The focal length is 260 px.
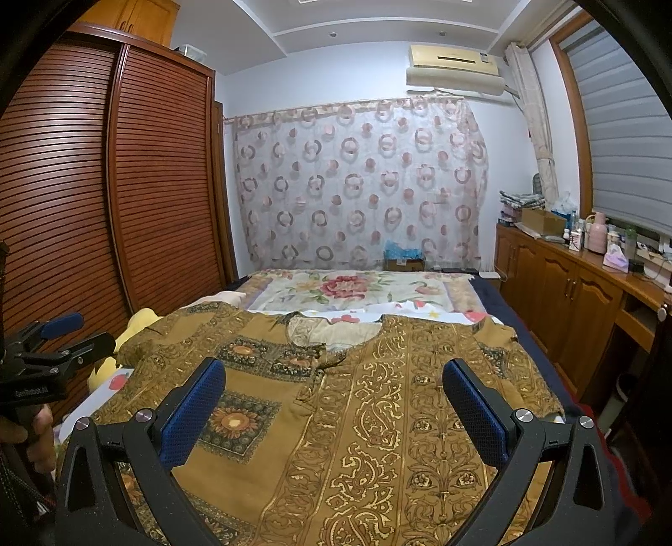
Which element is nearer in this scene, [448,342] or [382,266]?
[448,342]

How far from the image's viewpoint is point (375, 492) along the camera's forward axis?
6.83 inches

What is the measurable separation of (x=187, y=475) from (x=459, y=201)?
7.438 ft

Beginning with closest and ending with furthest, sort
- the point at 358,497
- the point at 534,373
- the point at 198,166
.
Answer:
the point at 358,497, the point at 534,373, the point at 198,166

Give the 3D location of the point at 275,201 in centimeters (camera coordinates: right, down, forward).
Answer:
(-54.7, -75.7, 221.3)

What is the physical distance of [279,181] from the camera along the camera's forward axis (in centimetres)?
214.0

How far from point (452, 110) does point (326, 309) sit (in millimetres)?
1928

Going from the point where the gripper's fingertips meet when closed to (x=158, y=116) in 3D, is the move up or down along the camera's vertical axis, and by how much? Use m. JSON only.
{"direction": "up", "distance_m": 0.823}

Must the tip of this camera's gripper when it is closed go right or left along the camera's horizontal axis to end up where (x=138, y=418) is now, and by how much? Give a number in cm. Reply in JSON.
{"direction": "left", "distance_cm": 6.3}

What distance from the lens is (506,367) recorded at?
292 mm

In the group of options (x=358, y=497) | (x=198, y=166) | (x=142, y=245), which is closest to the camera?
(x=358, y=497)

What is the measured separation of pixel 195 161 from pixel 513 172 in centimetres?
239.8

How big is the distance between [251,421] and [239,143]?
2.468m

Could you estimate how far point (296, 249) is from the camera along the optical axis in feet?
7.657

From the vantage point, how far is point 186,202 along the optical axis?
3.695 feet

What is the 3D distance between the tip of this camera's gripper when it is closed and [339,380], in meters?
0.212

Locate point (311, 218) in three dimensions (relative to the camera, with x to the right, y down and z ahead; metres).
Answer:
(-0.215, -0.588, 2.213)

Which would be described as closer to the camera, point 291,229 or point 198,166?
point 198,166

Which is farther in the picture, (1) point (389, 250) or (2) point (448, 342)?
(1) point (389, 250)

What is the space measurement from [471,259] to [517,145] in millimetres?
1163

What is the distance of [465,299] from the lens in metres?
1.131

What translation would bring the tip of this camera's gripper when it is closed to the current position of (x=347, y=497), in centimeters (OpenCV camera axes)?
(0.9, 14.8, 4.1)

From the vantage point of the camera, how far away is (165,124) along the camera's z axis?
85.2cm

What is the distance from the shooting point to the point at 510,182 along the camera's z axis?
175.5 cm

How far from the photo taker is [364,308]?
104.7 centimetres

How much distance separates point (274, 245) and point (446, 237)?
1544 mm

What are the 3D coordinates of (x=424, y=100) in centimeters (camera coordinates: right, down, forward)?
(73.4, -154.5, 166.3)
